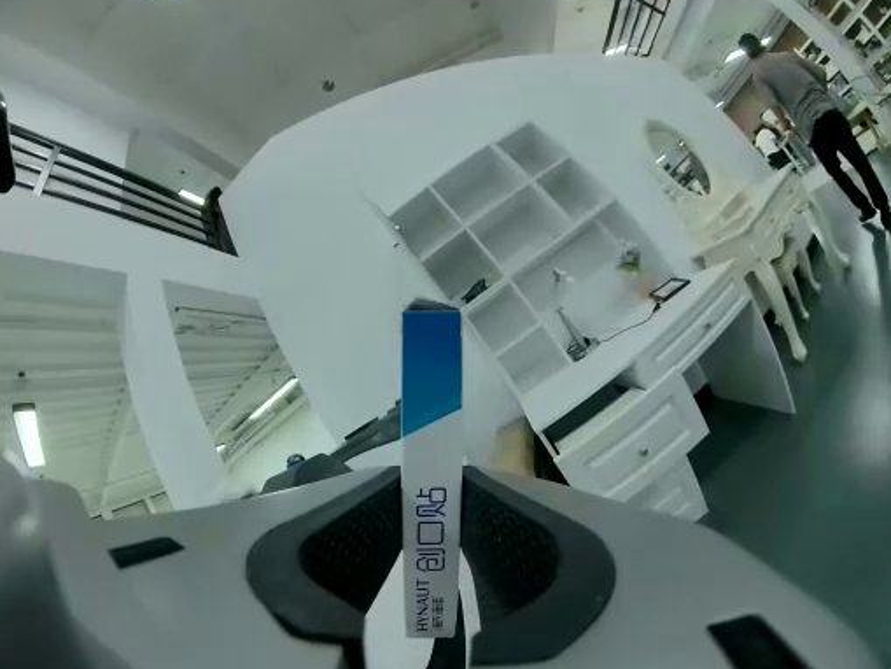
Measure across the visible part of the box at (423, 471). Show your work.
Physical size ≈ 2.2 cm
Opposite edges: (401, 471), (461, 471)
Size in pixels = 461 - 401 = 60 px
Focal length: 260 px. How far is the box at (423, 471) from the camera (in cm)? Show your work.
Distance from the camera = focal length · physical size / size in pixels = 260 · 2.2 / 60 = 9.5 cm
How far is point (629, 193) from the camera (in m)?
1.206
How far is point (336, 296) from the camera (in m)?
1.615
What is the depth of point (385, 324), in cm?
153.7
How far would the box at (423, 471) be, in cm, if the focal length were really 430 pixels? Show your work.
Distance from the camera = focal length · physical size / size in pixels = 430 · 2.2 / 60 = 15.8 cm
